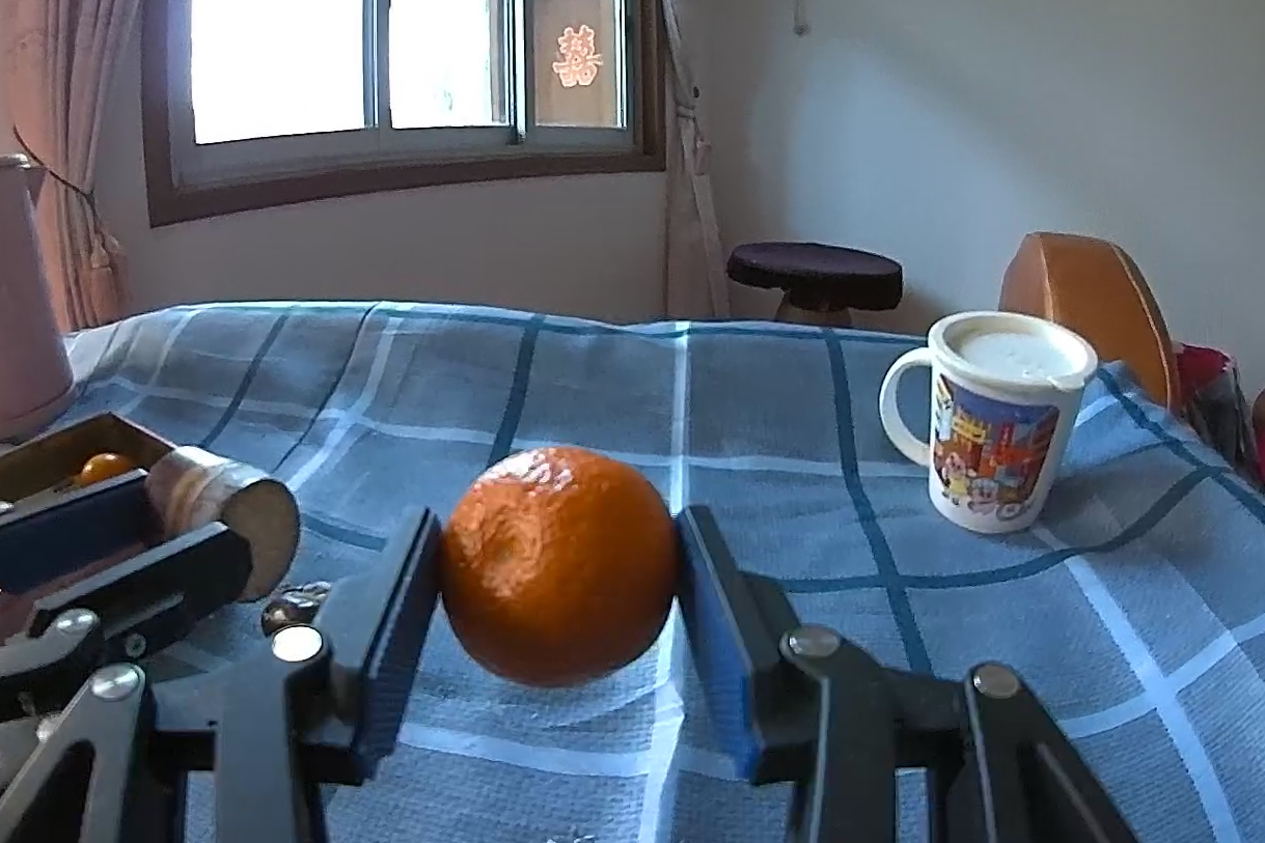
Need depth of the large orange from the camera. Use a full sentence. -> Measured from the camera, the large orange is 99mm away.
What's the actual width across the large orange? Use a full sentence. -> The real-world width of the large orange is close to 41mm.
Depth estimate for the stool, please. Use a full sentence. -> As far as I can tell, the stool is 1891mm from the camera.
